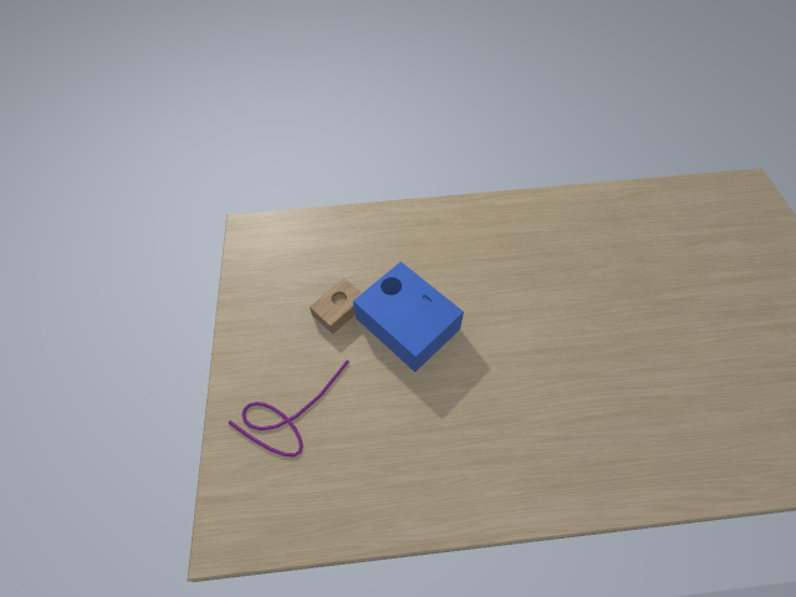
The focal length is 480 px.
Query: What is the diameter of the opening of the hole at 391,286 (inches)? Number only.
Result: 1
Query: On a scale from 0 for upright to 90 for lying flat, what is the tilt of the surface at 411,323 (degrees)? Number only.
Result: 90
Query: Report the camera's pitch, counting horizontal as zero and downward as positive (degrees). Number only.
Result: 58
